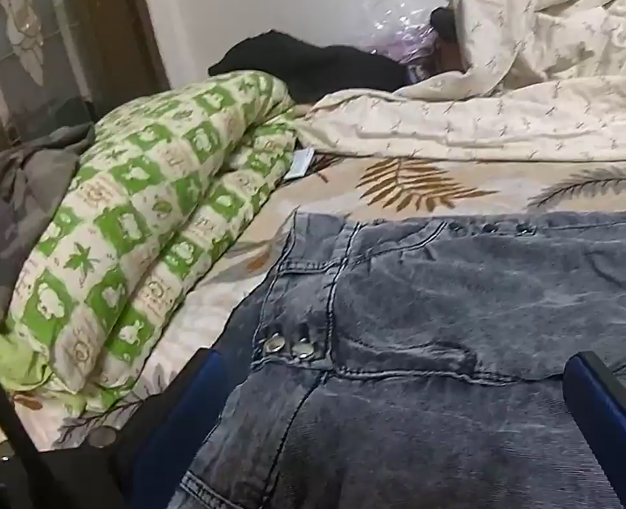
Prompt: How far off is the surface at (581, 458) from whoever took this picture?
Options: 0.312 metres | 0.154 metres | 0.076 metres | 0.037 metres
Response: 0.154 metres

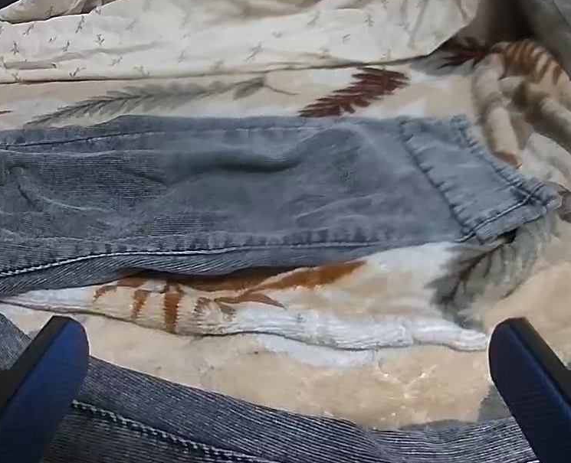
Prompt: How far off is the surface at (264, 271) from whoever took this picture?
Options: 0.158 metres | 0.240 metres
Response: 0.240 metres

